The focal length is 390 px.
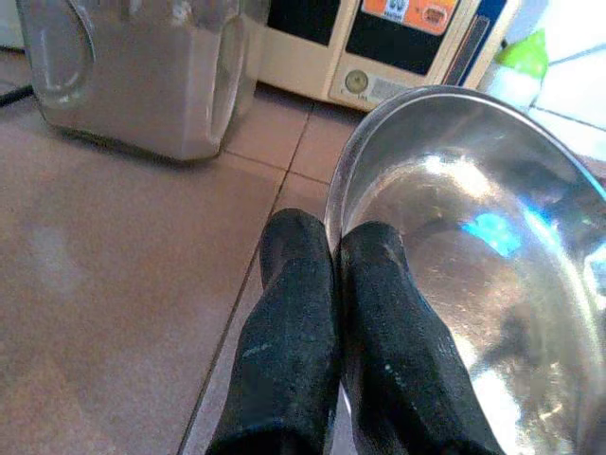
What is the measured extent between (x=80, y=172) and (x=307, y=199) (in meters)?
0.135

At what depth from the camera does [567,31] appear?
422 mm

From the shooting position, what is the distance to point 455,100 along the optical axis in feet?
0.523

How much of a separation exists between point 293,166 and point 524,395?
0.640 ft

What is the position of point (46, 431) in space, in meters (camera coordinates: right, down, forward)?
(-0.083, 0.065, 0.121)

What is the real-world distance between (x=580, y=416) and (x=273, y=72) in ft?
0.995

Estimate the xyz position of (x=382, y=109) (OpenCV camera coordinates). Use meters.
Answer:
(0.026, -0.041, 0.132)

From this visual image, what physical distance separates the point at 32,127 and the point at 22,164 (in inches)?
1.51

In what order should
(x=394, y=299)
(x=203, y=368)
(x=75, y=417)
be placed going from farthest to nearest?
1. (x=203, y=368)
2. (x=75, y=417)
3. (x=394, y=299)

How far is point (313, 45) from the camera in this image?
306 millimetres

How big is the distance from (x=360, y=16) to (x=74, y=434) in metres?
0.307

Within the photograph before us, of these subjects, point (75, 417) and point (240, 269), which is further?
point (240, 269)

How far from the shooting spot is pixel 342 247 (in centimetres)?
9.5

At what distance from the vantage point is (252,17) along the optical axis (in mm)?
211

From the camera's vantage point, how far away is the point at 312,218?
0.098 metres

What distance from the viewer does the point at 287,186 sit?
0.846 ft

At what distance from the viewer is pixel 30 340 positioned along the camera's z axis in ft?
0.456

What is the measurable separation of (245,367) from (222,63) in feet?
0.621

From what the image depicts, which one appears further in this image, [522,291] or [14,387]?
[522,291]

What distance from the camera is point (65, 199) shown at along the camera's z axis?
0.195m

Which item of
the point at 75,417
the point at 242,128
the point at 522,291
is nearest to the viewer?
the point at 75,417

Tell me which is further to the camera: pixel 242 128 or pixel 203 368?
pixel 242 128

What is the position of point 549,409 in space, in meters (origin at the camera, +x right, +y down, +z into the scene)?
(0.095, 0.071, 0.148)
